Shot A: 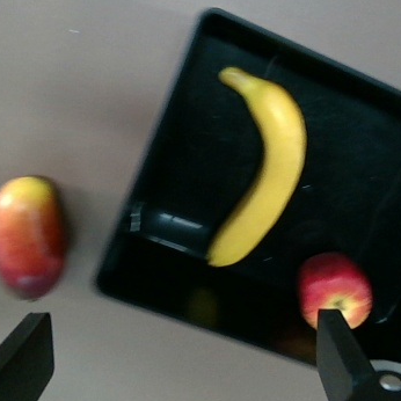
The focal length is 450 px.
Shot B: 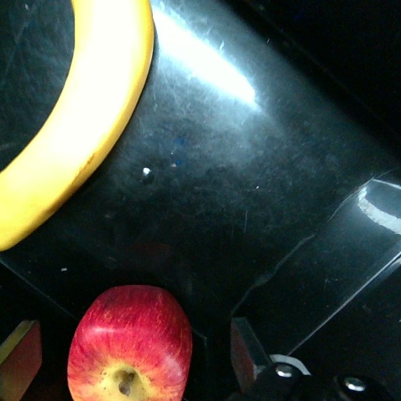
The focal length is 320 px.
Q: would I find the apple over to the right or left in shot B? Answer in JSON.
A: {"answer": "left"}
